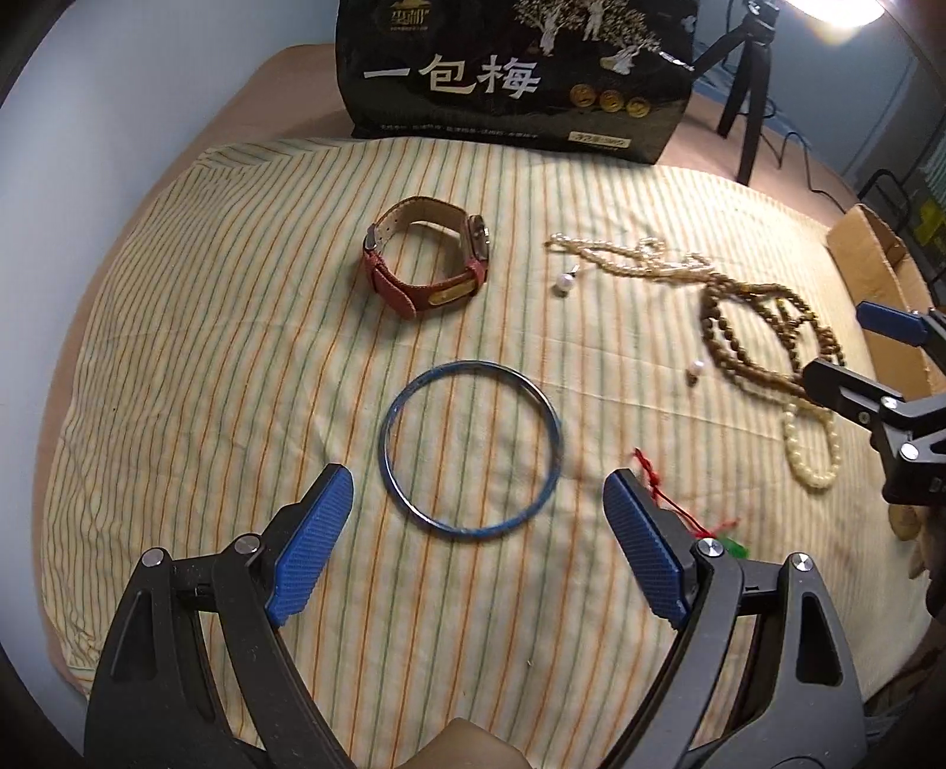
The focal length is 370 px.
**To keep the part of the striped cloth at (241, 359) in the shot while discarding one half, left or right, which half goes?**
right

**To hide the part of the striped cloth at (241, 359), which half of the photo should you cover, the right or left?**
left

